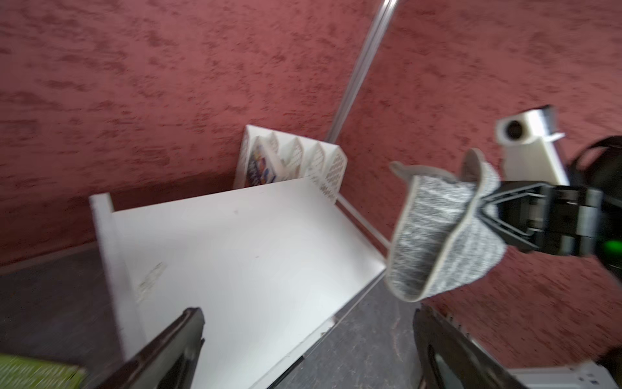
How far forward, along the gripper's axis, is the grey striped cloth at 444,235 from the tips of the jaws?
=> approx. 103 mm
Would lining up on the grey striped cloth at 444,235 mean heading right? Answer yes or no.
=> yes
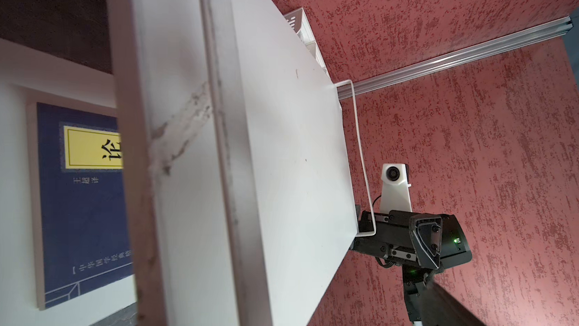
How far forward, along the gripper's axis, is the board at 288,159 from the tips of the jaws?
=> approx. 74 mm
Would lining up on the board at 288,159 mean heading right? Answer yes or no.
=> no
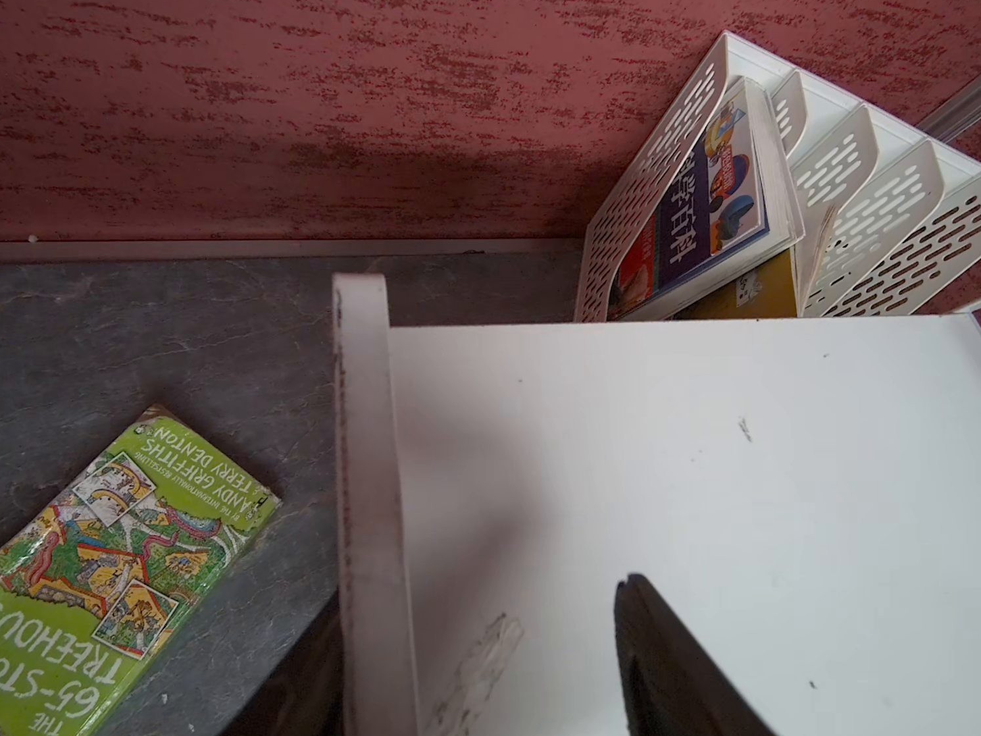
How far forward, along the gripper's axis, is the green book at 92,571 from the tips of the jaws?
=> approx. 160 mm
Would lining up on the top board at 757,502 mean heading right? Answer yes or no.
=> yes
